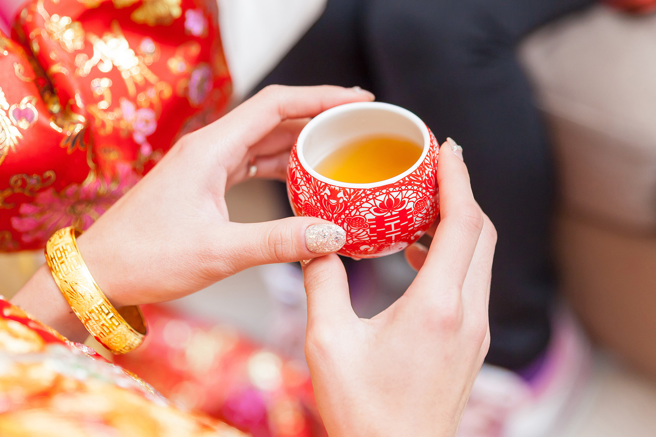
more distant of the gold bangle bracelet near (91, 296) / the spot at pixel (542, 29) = the spot at pixel (542, 29)
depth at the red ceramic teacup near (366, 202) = 27.8 cm
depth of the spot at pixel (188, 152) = 31.1 cm
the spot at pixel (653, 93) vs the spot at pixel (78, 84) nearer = the spot at pixel (78, 84)
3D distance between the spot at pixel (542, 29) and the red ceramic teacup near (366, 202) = 23.5 cm
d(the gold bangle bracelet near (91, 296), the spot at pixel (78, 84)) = 10.4 cm
